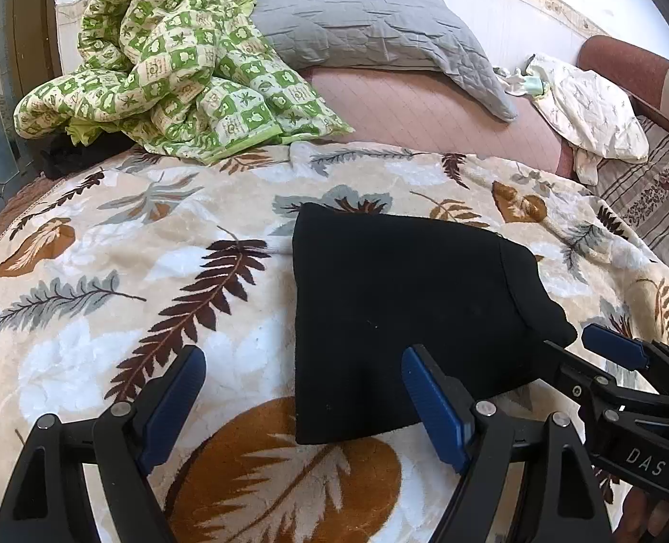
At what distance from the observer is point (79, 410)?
0.13m

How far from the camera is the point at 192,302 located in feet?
0.72

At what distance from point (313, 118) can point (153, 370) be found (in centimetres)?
43.5

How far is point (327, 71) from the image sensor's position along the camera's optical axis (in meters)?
0.50

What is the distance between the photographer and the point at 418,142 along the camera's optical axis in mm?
556

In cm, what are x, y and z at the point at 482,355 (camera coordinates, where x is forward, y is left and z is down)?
(17.4, -9.9, 5.5)

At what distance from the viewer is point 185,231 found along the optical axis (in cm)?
26.1

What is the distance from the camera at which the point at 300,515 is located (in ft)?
0.39

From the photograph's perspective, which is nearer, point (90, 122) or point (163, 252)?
point (163, 252)

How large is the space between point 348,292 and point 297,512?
13.5cm

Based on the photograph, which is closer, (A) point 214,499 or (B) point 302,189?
(A) point 214,499

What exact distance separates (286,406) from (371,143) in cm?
51.0

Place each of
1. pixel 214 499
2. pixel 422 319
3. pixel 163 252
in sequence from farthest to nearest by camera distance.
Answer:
1. pixel 163 252
2. pixel 422 319
3. pixel 214 499

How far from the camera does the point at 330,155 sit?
45.0 cm

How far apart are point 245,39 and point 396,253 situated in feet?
1.67

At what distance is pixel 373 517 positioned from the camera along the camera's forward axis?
12.1cm

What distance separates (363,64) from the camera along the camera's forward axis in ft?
1.55

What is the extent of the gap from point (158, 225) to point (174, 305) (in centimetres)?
9.2

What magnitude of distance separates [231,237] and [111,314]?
0.461 ft

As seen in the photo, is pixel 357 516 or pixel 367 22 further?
pixel 367 22

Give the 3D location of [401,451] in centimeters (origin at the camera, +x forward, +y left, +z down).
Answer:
(15.2, -4.3, 10.9)

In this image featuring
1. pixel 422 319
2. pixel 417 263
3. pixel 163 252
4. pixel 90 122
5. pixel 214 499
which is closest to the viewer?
pixel 214 499

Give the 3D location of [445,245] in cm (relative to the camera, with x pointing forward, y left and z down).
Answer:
(21.5, -8.6, -1.9)
